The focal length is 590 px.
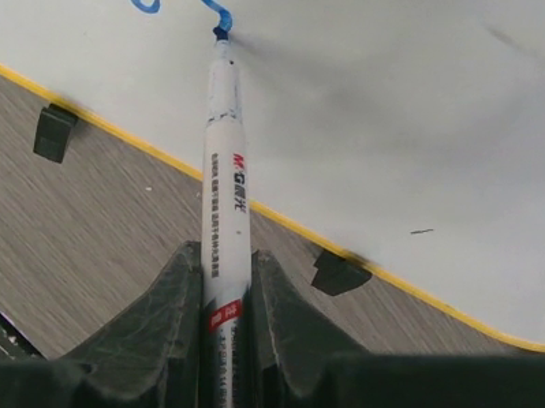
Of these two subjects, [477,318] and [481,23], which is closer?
[481,23]

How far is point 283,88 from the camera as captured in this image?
173mm

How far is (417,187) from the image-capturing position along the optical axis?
195 mm

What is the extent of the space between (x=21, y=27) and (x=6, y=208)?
0.110 m

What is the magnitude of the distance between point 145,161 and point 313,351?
0.676 feet

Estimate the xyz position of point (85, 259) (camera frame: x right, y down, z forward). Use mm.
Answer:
(-94, 28, 292)

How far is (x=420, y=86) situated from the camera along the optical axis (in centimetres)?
15.0

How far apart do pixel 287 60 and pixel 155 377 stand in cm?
11.2

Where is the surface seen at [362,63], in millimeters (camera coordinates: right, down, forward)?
(23, -36, 150)

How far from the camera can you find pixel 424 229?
0.221 m

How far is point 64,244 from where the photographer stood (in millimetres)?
288

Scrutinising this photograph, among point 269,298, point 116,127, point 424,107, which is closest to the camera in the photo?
point 269,298

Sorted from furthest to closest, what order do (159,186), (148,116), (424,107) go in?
(159,186) > (148,116) > (424,107)

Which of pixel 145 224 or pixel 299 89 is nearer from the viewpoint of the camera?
pixel 299 89

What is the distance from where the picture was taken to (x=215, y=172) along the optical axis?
131mm

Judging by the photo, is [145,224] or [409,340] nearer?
[145,224]

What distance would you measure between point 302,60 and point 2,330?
0.235 metres

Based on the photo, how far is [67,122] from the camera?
0.234 metres

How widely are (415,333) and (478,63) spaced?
0.690 ft

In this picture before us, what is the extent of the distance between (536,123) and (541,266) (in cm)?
8.3

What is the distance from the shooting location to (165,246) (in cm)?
29.2

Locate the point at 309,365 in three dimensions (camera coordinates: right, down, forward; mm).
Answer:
(5, 21, 77)

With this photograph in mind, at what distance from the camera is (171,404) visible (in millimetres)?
70
